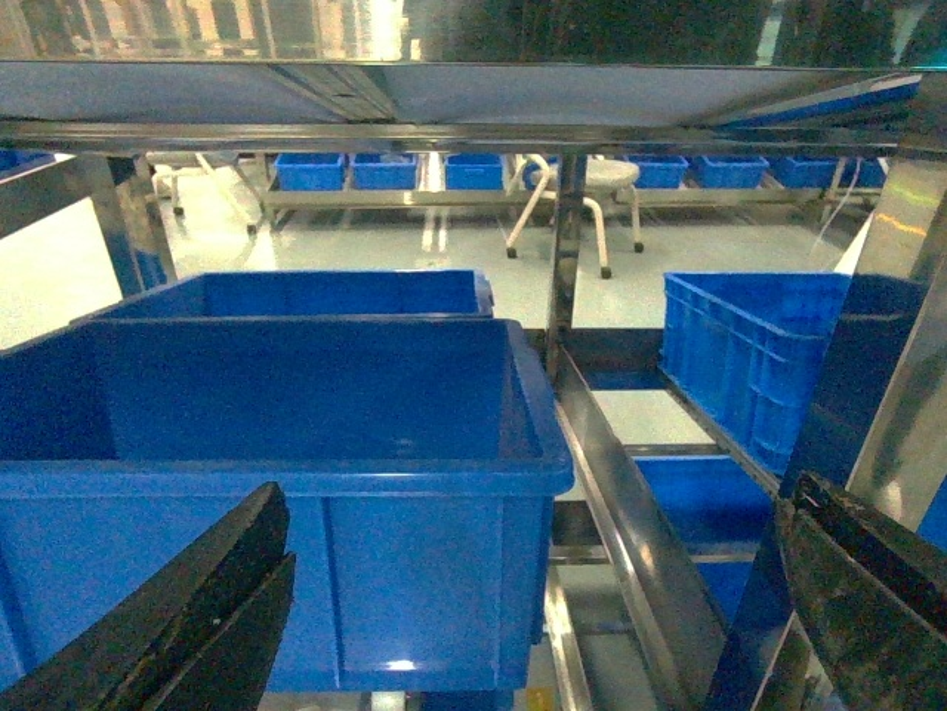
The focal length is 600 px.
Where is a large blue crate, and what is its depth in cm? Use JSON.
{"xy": [438, 292], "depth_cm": 98.0}
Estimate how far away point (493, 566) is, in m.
0.35
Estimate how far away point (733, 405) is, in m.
0.75
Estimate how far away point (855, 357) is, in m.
0.22
